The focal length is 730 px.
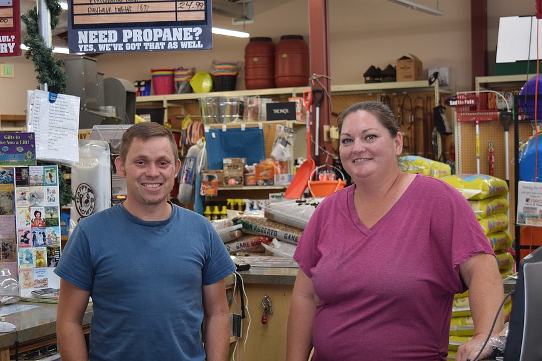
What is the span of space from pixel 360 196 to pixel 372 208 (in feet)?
0.25

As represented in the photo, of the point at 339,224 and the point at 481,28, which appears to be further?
the point at 481,28

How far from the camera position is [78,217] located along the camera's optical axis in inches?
152

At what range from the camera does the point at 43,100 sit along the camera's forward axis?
3.55m

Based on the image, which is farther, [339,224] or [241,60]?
[241,60]

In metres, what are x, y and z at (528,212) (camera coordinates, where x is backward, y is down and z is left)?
(-5.45, 0.24, -1.90)

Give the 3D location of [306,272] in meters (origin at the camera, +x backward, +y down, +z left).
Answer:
(-2.54, 0.32, -0.12)

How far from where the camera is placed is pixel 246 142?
893 cm

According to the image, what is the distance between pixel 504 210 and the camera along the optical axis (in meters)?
5.60

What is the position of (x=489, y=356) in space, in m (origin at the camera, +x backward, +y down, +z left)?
(-2.31, 0.56, -0.69)

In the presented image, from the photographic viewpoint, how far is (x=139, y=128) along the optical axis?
252 centimetres

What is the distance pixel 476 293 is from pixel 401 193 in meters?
0.39

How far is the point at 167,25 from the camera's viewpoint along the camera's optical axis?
3.86 metres

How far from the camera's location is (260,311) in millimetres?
3888

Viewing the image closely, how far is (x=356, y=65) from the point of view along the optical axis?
14.4m

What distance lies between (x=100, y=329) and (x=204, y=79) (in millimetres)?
11989

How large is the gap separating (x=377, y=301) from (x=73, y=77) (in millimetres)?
4617

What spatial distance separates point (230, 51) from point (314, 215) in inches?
518

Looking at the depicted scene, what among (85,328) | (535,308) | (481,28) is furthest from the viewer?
(481,28)

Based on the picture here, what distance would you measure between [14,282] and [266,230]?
1585 millimetres

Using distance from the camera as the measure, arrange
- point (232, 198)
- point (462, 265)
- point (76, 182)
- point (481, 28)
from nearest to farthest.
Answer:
point (462, 265), point (76, 182), point (232, 198), point (481, 28)

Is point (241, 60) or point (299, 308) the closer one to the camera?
point (299, 308)

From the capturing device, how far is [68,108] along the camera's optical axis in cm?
365
